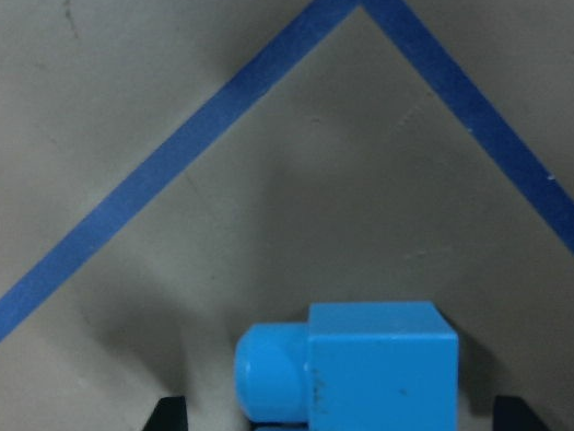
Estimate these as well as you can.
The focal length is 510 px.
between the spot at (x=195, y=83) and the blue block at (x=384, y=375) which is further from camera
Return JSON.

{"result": "spot at (x=195, y=83)"}

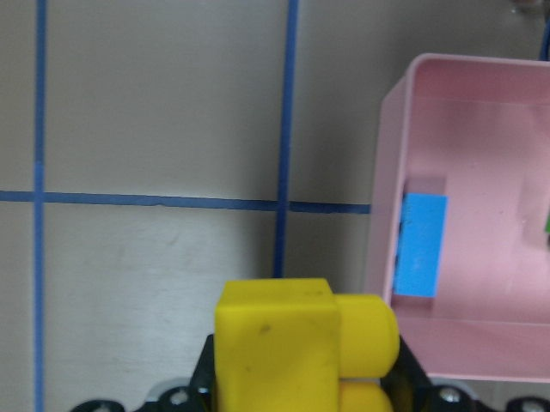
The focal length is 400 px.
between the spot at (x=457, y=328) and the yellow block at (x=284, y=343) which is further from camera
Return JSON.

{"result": "spot at (x=457, y=328)"}

